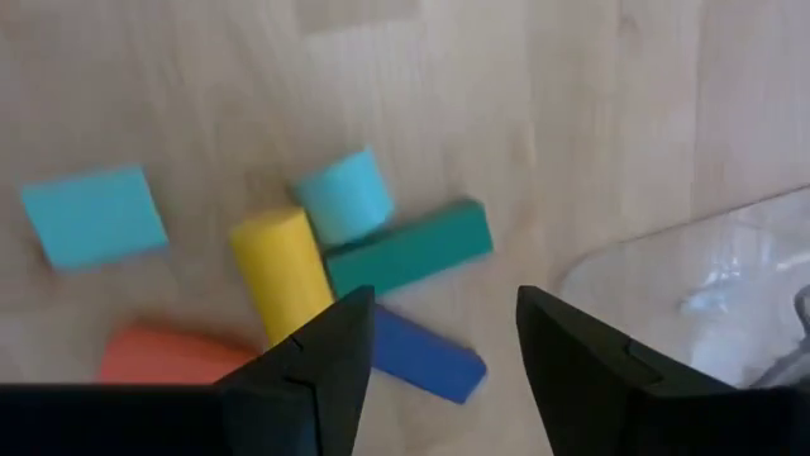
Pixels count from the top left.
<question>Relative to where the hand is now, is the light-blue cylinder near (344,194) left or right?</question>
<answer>Left.</answer>
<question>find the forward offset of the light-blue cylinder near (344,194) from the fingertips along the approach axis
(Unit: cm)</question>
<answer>Around 6.0 cm.</answer>
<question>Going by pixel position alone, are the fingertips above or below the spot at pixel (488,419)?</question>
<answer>Above.</answer>
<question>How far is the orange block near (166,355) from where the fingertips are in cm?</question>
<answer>Around 11.5 cm.</answer>
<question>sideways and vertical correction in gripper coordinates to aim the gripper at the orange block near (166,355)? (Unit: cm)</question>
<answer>Left by 10.2 cm and down by 4.3 cm.</answer>
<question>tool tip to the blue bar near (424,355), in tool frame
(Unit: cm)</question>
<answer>Left by 0.3 cm, down by 7.1 cm and forward by 6.8 cm.</answer>
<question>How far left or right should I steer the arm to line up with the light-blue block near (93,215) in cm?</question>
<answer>Left by 11.6 cm.</answer>
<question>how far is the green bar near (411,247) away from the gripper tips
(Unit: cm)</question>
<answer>Around 7.1 cm.</answer>
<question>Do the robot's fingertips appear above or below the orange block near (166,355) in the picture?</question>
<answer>Above.</answer>
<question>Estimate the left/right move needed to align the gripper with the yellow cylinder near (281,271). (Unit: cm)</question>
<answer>Left by 5.7 cm.</answer>
